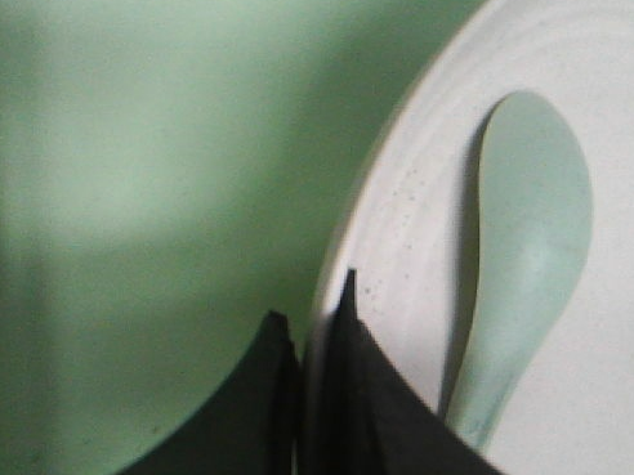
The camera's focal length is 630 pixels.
measured distance the muted-green spoon at (526, 250) to point (326, 446) (inches): 4.0
Euclidean point (626, 345)–point (608, 460) (inches): 1.5
